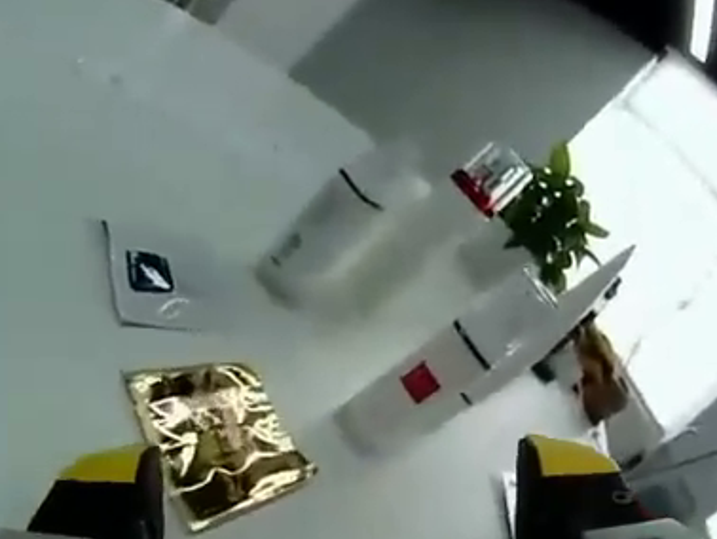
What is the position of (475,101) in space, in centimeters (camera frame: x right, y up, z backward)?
(76.9, 107.7, -236.6)

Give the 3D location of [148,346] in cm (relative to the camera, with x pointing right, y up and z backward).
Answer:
(-8.9, -3.3, -15.3)

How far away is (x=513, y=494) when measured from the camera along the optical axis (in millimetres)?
273

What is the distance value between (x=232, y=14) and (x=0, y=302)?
104.35 inches

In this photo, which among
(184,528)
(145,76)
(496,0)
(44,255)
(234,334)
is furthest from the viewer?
(496,0)

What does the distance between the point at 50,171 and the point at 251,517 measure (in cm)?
20.0

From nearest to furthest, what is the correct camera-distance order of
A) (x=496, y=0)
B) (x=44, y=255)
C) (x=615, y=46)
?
1. (x=44, y=255)
2. (x=615, y=46)
3. (x=496, y=0)

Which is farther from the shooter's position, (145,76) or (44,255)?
(145,76)

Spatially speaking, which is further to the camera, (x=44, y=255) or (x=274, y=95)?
(x=274, y=95)

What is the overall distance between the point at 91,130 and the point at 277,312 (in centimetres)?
18.4

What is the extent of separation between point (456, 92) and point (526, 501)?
272.8 centimetres

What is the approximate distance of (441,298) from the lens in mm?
522

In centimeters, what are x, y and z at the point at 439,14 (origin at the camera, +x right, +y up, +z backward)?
(64.2, 191.8, -255.6)

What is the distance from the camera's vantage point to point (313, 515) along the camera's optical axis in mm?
150

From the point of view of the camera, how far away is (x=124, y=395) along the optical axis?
127 millimetres

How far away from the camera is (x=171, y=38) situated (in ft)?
1.817

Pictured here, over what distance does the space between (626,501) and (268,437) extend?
14.4 centimetres

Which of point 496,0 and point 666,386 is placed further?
point 496,0

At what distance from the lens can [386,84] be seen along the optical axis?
2752mm

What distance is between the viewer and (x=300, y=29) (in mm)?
2428

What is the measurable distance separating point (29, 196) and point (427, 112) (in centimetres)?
268.3

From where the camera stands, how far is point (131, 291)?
165 mm

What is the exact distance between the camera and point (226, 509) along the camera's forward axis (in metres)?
0.124
